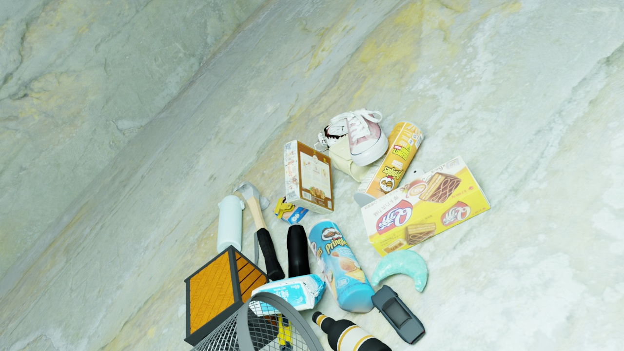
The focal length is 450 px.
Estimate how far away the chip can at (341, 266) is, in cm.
90.5
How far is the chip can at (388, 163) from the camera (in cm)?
101.4
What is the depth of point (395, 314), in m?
0.746
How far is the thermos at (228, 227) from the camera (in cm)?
127.2
